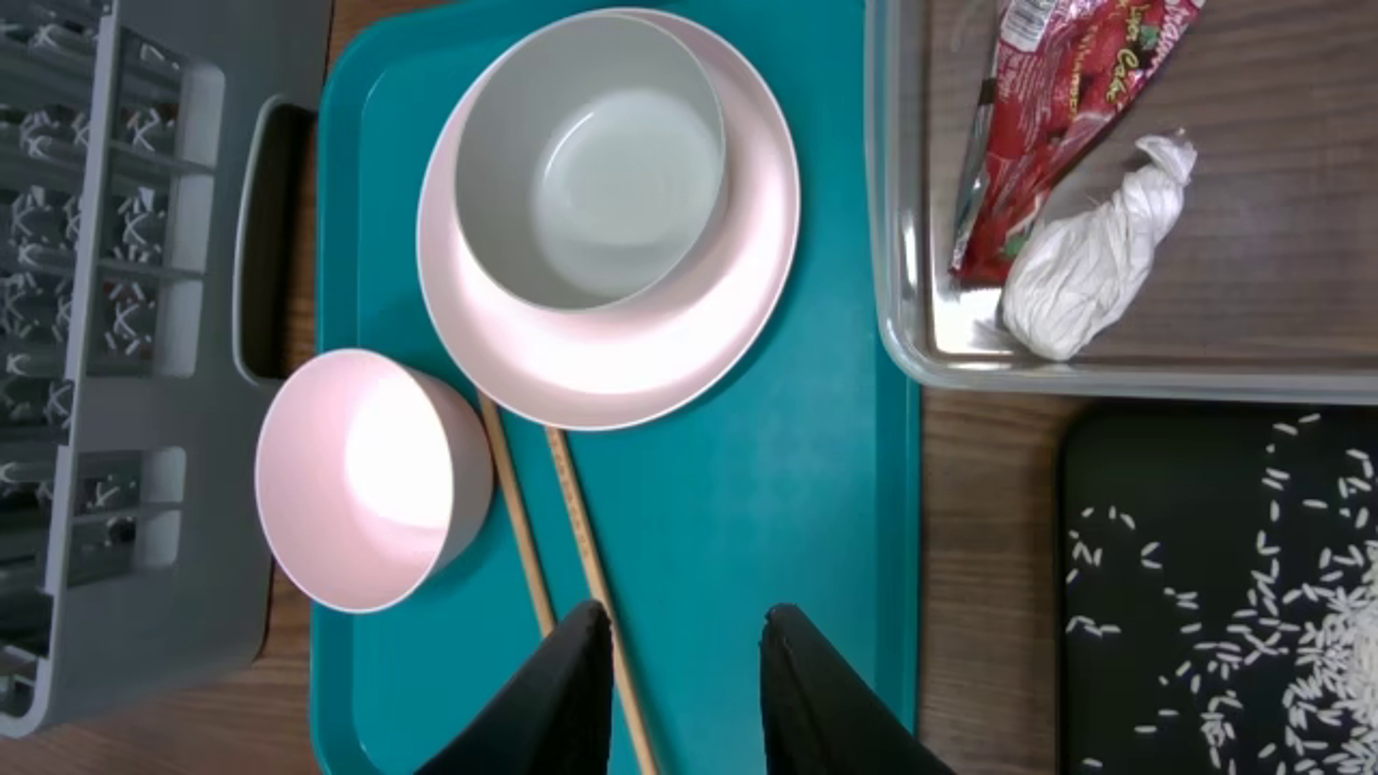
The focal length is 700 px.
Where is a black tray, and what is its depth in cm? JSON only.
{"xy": [1140, 496], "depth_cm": 25.2}
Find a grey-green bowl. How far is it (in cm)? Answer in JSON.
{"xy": [593, 184], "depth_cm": 32.3}
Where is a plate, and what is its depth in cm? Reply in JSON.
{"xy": [644, 369], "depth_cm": 31.3}
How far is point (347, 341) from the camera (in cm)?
37.4
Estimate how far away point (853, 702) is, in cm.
6.6
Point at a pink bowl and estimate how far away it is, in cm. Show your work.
Location: (369, 474)
Edges: (279, 561), (451, 389)
Size in the image = sqrt((451 - 279)^2 + (561 - 389)^2) = 243 px
Real size: about 11.8 cm
Depth = focal length * real size / size in the image = 700 * 11.8 / 243 = 34.0 cm
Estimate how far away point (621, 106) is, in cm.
31.7
